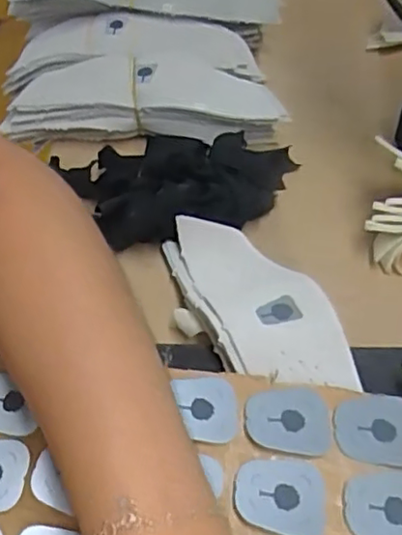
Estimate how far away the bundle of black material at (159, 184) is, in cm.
43.0
